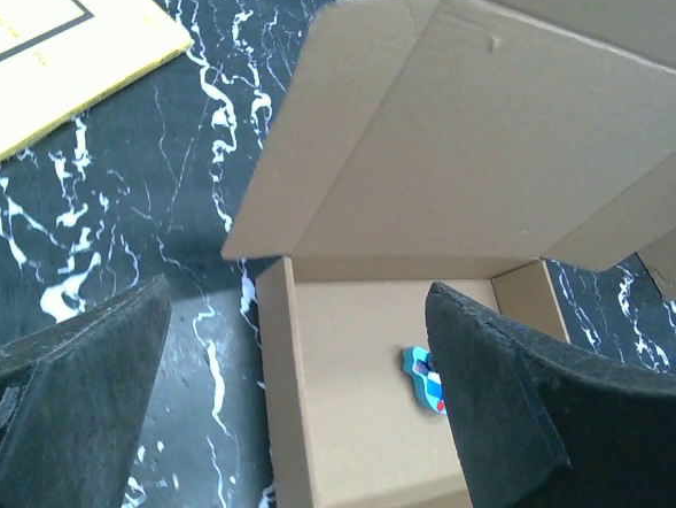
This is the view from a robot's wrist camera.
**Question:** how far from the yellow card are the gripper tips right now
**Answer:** 318 millimeters

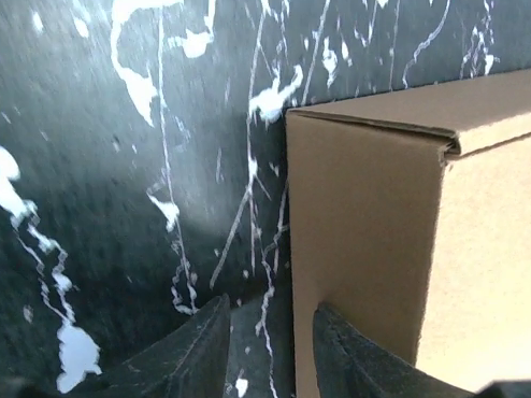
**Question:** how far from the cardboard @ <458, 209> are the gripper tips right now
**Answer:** 74 millimeters

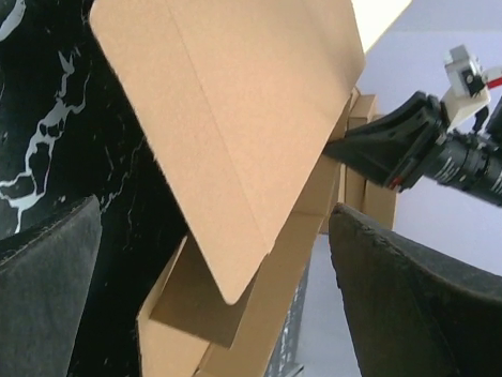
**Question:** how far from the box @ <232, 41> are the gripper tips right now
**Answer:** 135 millimeters

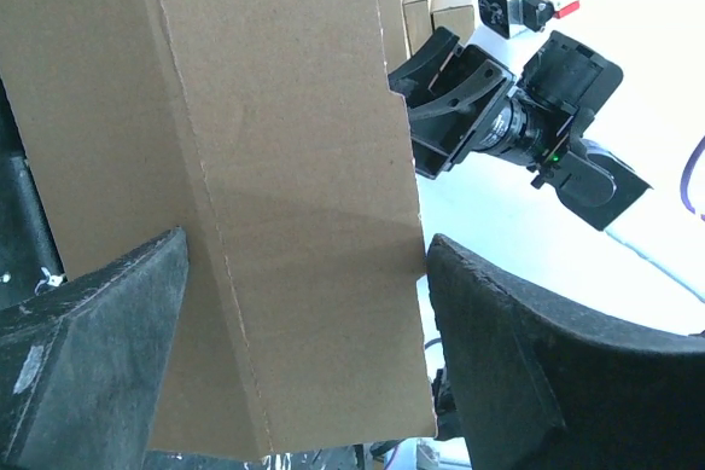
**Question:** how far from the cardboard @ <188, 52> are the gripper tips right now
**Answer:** 66 millimeters

